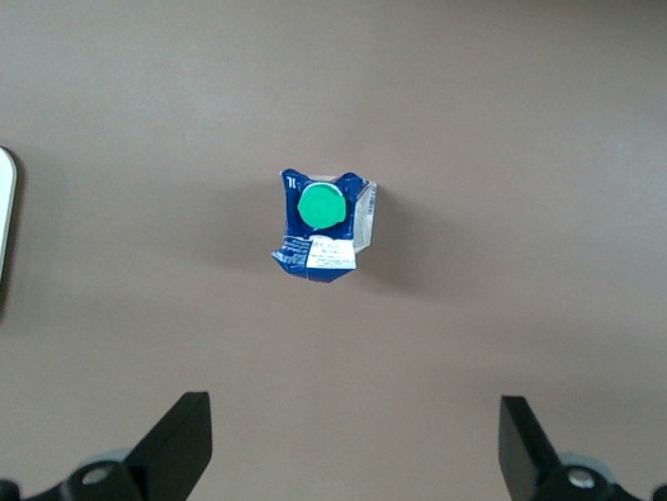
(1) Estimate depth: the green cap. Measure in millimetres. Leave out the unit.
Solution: 346
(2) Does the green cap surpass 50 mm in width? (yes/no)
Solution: No
